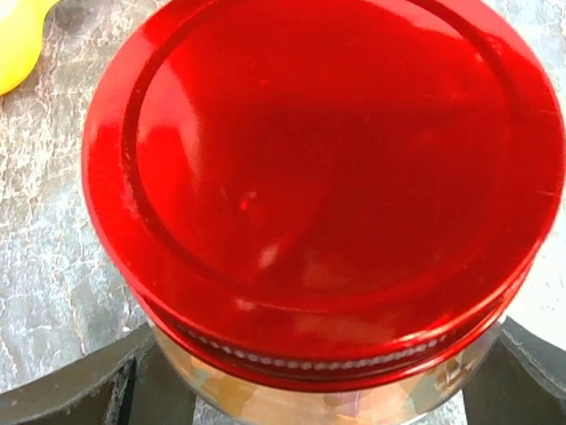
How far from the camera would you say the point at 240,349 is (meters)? Maybe 0.059 m.
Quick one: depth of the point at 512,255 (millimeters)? Looks like 59 mm.
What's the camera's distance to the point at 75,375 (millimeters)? Looks like 93 mm.
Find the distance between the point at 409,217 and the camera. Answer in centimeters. 6.1 cm.
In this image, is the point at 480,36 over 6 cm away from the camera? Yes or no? Yes
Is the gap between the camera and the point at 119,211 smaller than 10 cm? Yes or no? Yes
